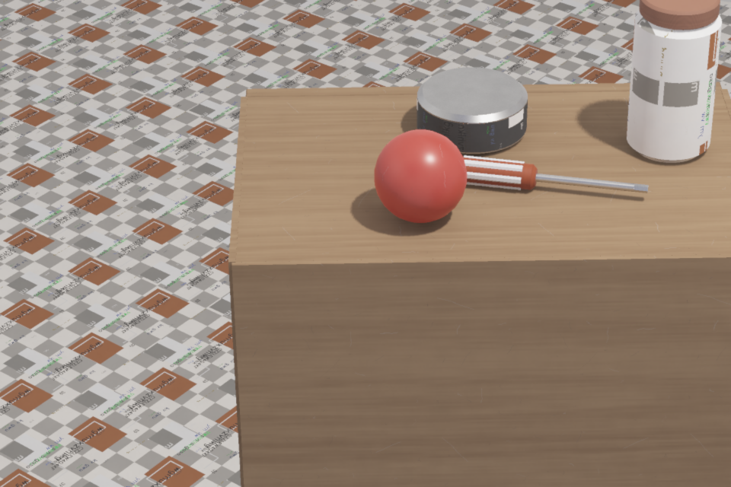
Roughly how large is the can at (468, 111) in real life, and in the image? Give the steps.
Real size: about 8.3 cm
Edge pixels: (417, 111), (527, 111)
Size in pixels = 527 - 417 = 110 px
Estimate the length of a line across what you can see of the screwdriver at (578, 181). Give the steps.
Real size: about 13.2 cm
Edge pixels: (467, 170), (647, 188)
Size in pixels = sqrt((647 - 467)^2 + (188 - 170)^2) = 181 px
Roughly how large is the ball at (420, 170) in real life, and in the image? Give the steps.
Real size: about 6.6 cm
Edge pixels: (420, 129), (420, 222)
Size in pixels = 222 - 129 = 93 px
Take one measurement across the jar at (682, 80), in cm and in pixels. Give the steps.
Real size: about 6.2 cm
Edge pixels: (630, 77), (715, 83)
Size in pixels = sqrt((715 - 630)^2 + (83 - 77)^2) = 85 px
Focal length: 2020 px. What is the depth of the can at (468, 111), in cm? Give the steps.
Depth = focal length * real size / size in pixels = 2020 * 8.3 / 110 = 152.4 cm
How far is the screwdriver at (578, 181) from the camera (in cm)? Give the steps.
Depth = focal length * real size / size in pixels = 2020 * 13.2 / 181 = 147.3 cm
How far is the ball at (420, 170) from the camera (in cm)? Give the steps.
Depth = focal length * real size / size in pixels = 2020 * 6.6 / 93 = 143.4 cm
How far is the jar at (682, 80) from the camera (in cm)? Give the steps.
Depth = focal length * real size / size in pixels = 2020 * 6.2 / 85 = 147.3 cm
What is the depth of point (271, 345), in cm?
145.0
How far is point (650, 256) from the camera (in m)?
1.417
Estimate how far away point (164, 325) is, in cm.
381.5
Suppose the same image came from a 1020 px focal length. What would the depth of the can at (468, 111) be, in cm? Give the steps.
Depth = focal length * real size / size in pixels = 1020 * 8.3 / 110 = 77.0 cm
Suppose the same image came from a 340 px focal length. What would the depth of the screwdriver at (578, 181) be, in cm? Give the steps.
Depth = focal length * real size / size in pixels = 340 * 13.2 / 181 = 24.8 cm
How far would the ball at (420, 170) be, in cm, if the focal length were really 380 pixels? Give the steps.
Depth = focal length * real size / size in pixels = 380 * 6.6 / 93 = 27.0 cm
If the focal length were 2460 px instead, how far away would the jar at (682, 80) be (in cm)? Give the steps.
Depth = focal length * real size / size in pixels = 2460 * 6.2 / 85 = 179.4 cm
